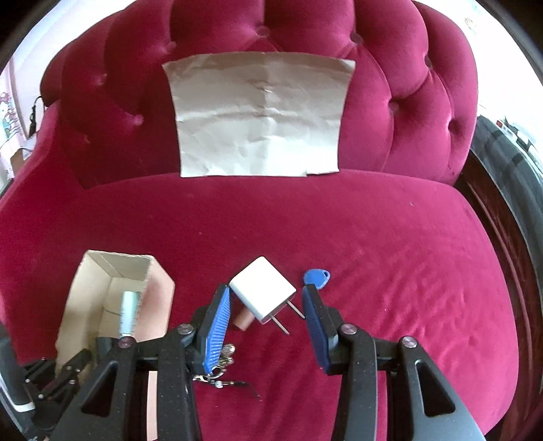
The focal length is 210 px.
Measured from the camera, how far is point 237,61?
0.23 metres

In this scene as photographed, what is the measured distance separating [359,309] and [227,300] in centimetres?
18.2

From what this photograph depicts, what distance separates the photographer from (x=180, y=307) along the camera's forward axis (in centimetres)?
23.0

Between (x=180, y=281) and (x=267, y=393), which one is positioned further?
(x=180, y=281)

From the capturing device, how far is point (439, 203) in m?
0.33

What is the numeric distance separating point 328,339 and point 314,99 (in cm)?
36.0

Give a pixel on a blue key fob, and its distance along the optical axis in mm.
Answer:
[317,278], 245 mm

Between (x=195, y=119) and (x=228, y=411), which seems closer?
(x=228, y=411)

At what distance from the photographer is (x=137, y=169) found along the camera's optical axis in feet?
1.34

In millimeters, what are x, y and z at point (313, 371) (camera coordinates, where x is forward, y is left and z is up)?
(186, -49, -145)

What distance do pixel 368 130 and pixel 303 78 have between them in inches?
6.44

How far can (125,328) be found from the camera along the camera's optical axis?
18.2 cm

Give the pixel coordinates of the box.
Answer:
(92, 291)

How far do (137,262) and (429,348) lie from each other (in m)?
0.38

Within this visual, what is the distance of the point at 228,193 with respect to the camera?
0.35 m

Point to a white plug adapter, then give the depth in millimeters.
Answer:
(263, 293), 115 millimeters

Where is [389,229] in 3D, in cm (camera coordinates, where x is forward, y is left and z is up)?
(28.8, -19.0, 0.9)

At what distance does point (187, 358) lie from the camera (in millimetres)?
62

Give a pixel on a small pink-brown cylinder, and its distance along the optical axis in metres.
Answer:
(242,320), 0.211 metres

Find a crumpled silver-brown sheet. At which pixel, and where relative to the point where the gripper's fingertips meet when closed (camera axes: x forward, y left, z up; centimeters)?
(261, 115), offset (19.8, 1.3, 25.0)

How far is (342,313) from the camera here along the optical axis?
0.728ft

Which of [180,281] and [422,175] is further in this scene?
[422,175]
